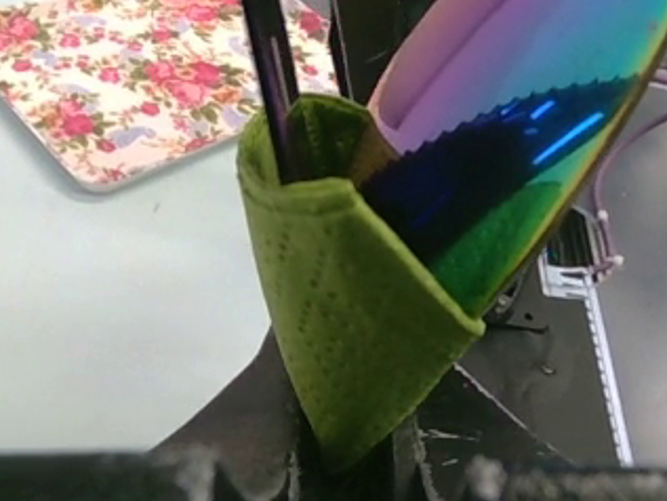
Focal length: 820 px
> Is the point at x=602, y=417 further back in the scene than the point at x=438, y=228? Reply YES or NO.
YES
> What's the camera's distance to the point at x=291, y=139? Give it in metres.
0.085 m
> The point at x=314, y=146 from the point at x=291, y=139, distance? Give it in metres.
0.003 m
